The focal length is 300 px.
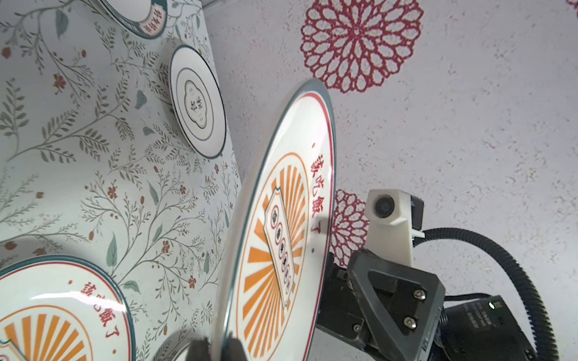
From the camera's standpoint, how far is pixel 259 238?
138 mm

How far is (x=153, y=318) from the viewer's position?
318mm

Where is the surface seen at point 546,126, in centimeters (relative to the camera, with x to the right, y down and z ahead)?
(40.9, -8.3, 61.4)

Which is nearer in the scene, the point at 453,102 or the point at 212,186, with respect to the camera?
the point at 212,186

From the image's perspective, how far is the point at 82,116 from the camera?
26.2 cm

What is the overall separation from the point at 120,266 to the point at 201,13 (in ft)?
1.671

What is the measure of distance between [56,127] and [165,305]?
0.231 metres

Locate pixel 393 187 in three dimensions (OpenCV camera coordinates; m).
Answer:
(0.200, 0.013, 0.671)

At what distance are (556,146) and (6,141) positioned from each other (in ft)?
2.544

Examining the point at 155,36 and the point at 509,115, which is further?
the point at 509,115

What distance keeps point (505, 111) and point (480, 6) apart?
0.170 m

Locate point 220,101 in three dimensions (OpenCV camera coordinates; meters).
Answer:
(-0.139, -0.146, 0.571)

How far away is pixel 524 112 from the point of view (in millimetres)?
614

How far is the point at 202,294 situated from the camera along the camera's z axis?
42.7 cm

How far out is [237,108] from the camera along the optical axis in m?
0.693

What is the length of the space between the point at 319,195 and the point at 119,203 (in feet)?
0.729

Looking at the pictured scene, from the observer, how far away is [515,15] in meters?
0.590

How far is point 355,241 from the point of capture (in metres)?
0.705

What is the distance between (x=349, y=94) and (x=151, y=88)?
408 mm

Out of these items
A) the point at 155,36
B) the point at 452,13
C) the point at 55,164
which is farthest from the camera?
the point at 452,13

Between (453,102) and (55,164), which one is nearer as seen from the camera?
(55,164)

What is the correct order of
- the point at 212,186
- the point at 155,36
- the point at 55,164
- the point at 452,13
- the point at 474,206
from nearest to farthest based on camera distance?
the point at 55,164
the point at 155,36
the point at 212,186
the point at 452,13
the point at 474,206

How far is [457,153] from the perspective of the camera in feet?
2.108
